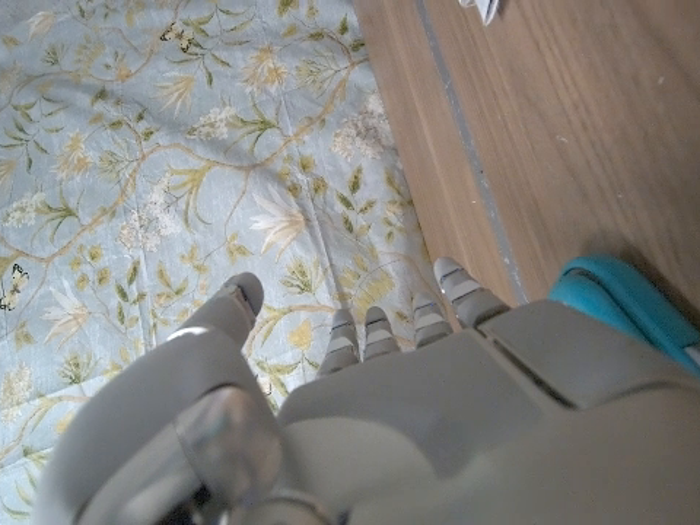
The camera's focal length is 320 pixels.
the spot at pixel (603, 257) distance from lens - 16 centimetres
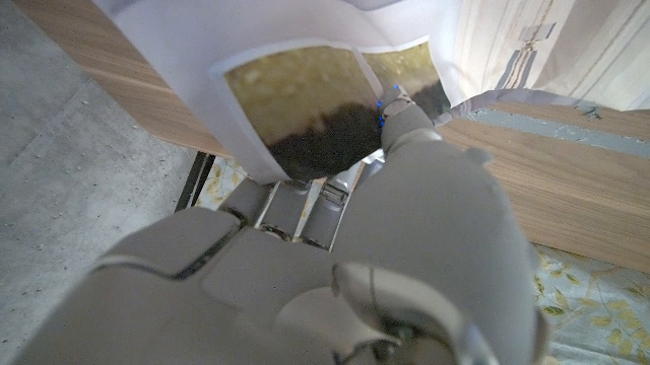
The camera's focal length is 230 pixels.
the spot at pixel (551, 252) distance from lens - 43 centimetres
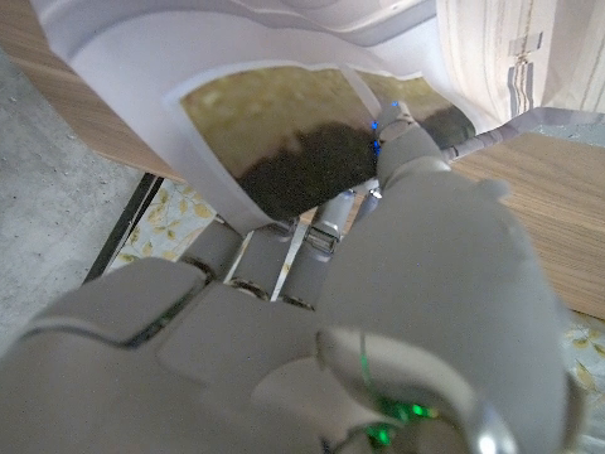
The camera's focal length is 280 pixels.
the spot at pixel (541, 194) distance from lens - 27 centimetres
